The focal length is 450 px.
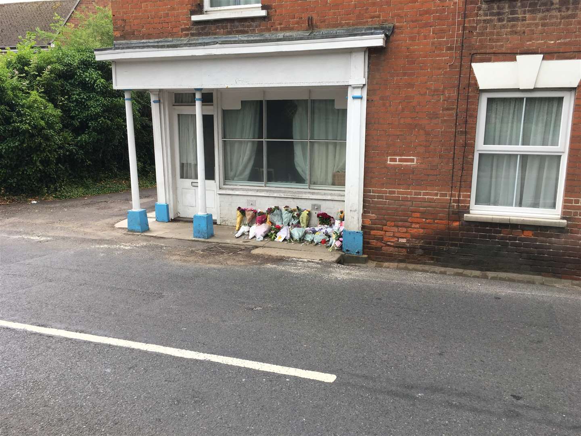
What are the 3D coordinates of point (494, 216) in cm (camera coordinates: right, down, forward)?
(314, -3, 688)

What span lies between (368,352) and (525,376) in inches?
53.1

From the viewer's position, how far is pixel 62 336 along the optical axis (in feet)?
14.9

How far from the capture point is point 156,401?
3439mm

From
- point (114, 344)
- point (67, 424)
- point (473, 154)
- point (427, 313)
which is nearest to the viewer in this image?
point (67, 424)

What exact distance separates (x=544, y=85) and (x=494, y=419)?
5.03 metres

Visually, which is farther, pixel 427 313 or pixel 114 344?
pixel 427 313

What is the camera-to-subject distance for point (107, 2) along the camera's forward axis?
25125 mm

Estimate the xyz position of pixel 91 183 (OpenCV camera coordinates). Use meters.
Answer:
(-6.90, -1.21, 15.42)

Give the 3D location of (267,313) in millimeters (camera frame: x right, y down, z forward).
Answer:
(-266, 1108, 5191)

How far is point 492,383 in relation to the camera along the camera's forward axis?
373 centimetres

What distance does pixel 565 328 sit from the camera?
485 centimetres

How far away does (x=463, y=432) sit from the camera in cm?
310

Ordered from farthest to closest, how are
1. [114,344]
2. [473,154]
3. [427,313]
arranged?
[473,154] > [427,313] > [114,344]

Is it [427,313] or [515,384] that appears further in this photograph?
[427,313]

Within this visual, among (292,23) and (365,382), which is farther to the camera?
(292,23)

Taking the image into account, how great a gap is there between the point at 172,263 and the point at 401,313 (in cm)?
383

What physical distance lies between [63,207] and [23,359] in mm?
9467

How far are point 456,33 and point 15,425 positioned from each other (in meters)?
7.02

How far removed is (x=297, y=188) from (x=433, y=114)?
3304 millimetres

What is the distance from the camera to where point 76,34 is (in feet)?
62.4

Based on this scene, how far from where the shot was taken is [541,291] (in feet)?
20.0

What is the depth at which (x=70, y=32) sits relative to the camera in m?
19.4
